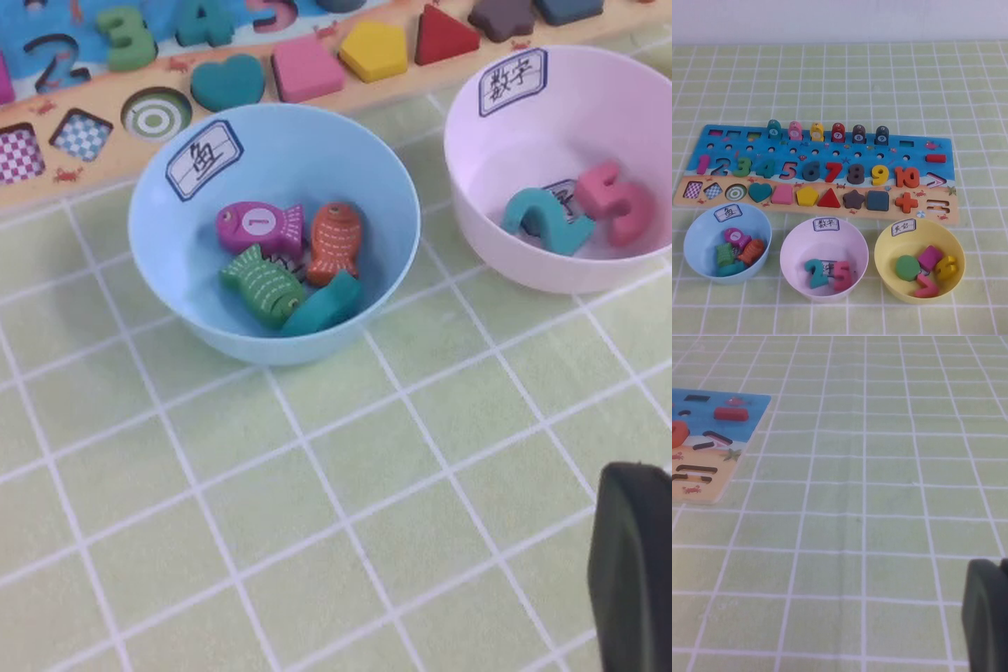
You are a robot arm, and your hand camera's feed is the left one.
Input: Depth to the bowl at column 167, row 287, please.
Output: The camera is 365 mm from the bowl at column 167, row 287.
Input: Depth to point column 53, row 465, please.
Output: The camera is 349 mm from point column 53, row 465.
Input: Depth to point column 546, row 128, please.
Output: The camera is 420 mm from point column 546, row 128.
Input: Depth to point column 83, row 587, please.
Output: The camera is 326 mm from point column 83, row 587.
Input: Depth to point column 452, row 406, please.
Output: The camera is 360 mm from point column 452, row 406.
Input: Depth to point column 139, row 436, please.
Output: The camera is 355 mm from point column 139, row 436.
